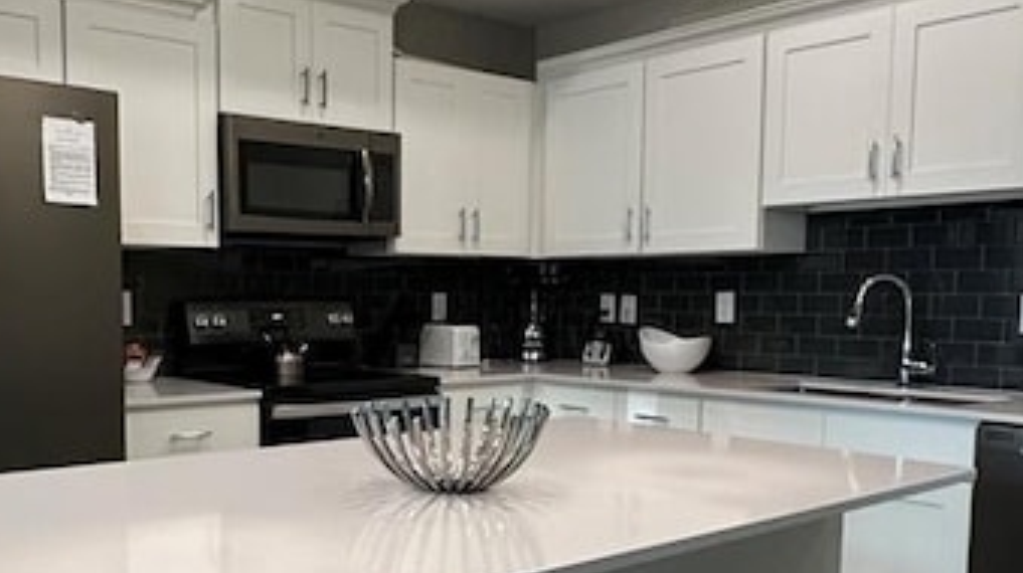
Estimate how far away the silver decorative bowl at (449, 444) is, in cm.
169.1
